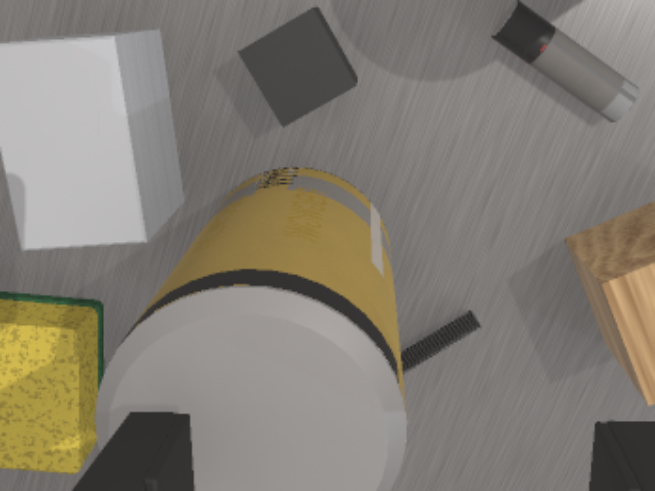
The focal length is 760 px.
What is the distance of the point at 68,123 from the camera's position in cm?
21.5

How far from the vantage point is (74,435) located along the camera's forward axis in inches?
10.65

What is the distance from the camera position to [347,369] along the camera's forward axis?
0.153 meters

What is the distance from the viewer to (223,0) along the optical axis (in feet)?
0.818

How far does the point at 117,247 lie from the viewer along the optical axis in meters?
0.278

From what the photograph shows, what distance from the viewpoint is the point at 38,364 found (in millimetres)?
262

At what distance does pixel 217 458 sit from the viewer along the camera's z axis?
0.161 m

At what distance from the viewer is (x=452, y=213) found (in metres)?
0.268
